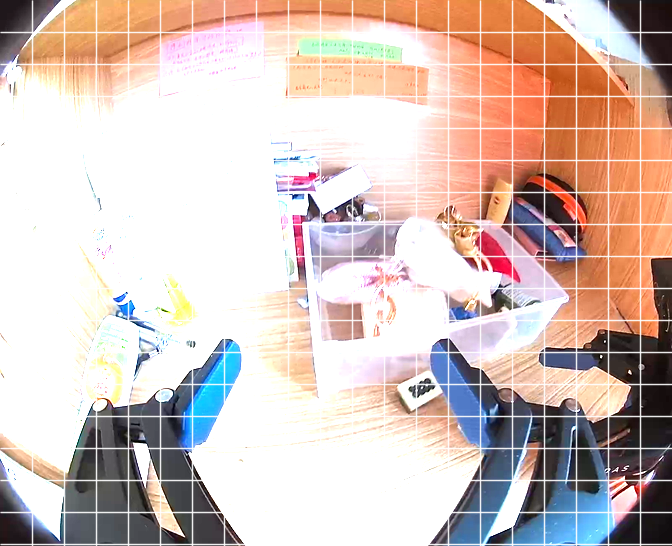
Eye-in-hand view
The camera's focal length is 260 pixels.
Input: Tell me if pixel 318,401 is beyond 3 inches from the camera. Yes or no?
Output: yes
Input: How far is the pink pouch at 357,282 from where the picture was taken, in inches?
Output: I'd estimate 7.7 inches.
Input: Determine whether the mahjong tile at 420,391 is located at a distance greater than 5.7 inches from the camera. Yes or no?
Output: yes
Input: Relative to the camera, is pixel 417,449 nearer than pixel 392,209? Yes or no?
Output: yes
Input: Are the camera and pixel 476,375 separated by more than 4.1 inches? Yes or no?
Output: no
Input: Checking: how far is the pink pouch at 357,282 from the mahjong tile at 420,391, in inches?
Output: About 4.1 inches apart.
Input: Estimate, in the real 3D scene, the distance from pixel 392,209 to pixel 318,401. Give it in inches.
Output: It comes to 12.8 inches.
